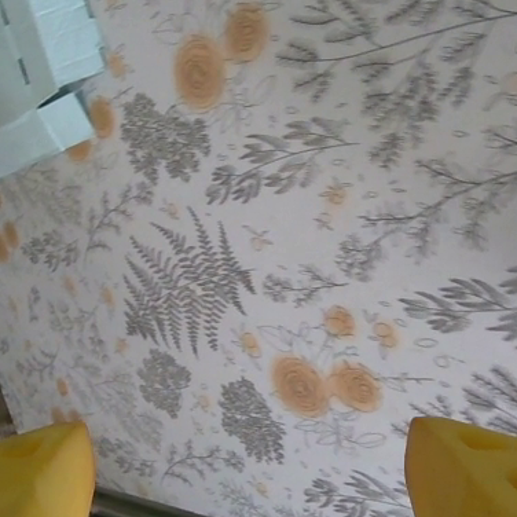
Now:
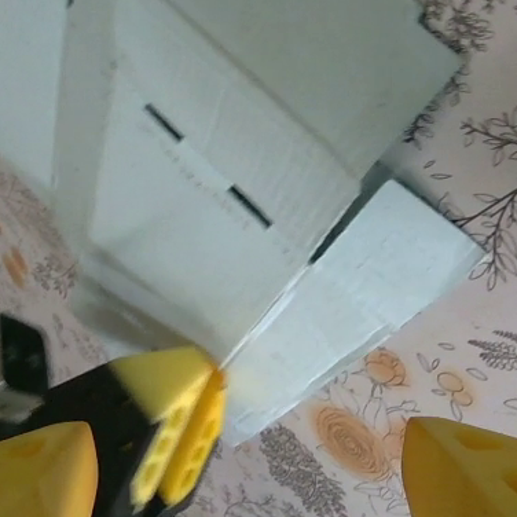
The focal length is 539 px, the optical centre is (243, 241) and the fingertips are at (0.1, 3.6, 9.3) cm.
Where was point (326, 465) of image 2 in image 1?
[275, 409]
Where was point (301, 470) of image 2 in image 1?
[252, 418]
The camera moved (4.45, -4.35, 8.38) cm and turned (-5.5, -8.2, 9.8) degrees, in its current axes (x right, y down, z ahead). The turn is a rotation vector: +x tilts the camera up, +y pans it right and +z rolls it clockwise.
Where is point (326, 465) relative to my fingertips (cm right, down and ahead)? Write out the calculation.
Same point in image 1: (275, 409)
Lens distortion: small
With the camera's turn undone = (275, 409) rotated by (5.5, 8.2, -9.8) degrees = (376, 343)
Disparity in y = 343 − 465 = -122 px
Pixels from centre = 343 − 241 = 102 px
Depth = (focal length × move down − pixels from centre × move ahead) ÷ disparity = (539 × (-4.35) − 102 × 8.38) ÷ (-122) = (-2344.65 − 854.76) ÷ (-122) = -3199.41 ÷ (-122) = 26.2 cm
Right of the camera = (x − centre x) × depth ÷ focal length = (326 − 243) × 26.2 ÷ 539 = 4.0 cm
Down from the camera = (y − centre y) × depth ÷ focal length = (465 − 241) × 26.2 ÷ 539 = 10.9 cm
Offset = (right, down, depth) − fingertips = (4.0, 10.9, 26.2) − (0.1, 3.6, 9.3) = (3.9, 7.3, 16.9) cm
Would the fingertips close on that exact spot? no
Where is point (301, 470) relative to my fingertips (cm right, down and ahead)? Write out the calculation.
Same point in image 1: (252, 418)
Lens distortion: small
With the camera's turn undone = (252, 418) rotated by (5.5, 8.2, -9.8) degrees = (354, 354)
Disparity in y = 354 − 470 = -116 px
Pixels from centre = 354 − 241 = 113 px
Depth = (focal length × move down − pixels from centre × move ahead) ÷ disparity = (539 × (-4.35) − 113 × 8.38) ÷ (-116) = (-2344.65 − 946.94) ÷ (-116) = -3291.59 ÷ (-116) = 28.4 cm
Right of the camera = (x − centre x) × depth ÷ focal length = (301 − 243) × 28.4 ÷ 539 = 3.1 cm
Down from the camera = (y − centre y) × depth ÷ focal length = (470 − 241) × 28.4 ÷ 539 = 12.1 cm
Offset = (right, down, depth) − fingertips = (3.1, 12.1, 28.4) − (0.1, 3.6, 9.3) = (3.0, 8.5, 19.1) cm
Would the fingertips close on that exact spot? no
